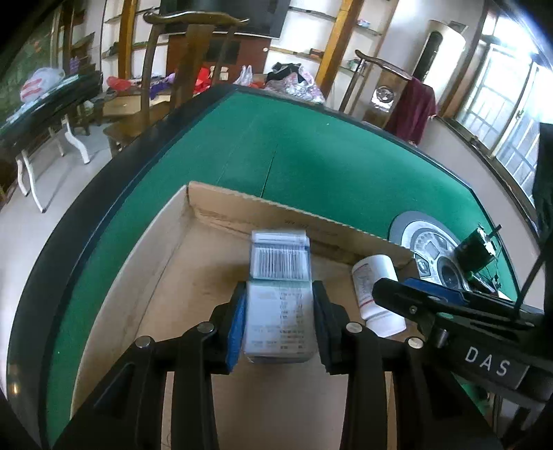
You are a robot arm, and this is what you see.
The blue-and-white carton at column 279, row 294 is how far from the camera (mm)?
Relative to the camera, the blue-and-white carton at column 279, row 294 sits at a depth of 103 millimeters.

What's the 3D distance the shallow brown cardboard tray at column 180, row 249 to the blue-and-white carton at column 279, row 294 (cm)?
The blue-and-white carton at column 279, row 294 lies at a distance from the shallow brown cardboard tray at column 180, row 249 of about 8.6 centimeters.

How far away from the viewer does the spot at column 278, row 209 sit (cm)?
The spot at column 278, row 209 appears at a camera distance of 15.4 centimeters.

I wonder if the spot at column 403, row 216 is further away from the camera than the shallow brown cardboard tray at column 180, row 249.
Yes.

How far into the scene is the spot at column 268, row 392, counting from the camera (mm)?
The estimated depth of the spot at column 268, row 392 from the camera is 103 millimeters.

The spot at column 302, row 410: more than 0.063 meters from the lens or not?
Yes.

